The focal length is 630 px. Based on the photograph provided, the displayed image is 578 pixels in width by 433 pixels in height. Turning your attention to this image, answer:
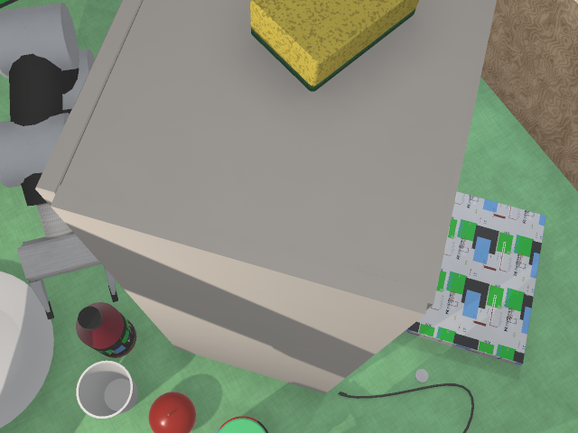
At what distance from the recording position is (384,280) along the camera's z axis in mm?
380

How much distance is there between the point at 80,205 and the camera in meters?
0.388

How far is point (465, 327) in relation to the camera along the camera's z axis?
3.195 feet

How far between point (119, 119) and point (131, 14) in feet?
0.275

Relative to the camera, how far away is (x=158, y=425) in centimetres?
87.1

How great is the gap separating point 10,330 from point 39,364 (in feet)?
0.259

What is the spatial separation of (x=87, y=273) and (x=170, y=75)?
0.654m

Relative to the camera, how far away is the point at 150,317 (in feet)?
2.371

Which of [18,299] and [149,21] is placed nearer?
[149,21]

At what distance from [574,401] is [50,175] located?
2.863ft

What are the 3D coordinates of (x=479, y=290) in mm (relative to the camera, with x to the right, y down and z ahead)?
(298, 117, 995)

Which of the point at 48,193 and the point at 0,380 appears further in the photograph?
the point at 0,380

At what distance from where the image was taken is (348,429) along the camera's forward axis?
0.935 metres

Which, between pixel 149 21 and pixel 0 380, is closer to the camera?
pixel 149 21

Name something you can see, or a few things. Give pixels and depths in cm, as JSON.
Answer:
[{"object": "cup", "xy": [106, 390], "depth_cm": 93.5}, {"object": "bottle", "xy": [106, 330], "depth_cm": 83.7}, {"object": "box", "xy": [486, 280], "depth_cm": 100.1}]

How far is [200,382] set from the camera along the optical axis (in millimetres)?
949

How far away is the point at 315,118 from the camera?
1.366 feet

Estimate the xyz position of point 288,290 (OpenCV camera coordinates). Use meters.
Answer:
(0.000, 0.049, 0.413)
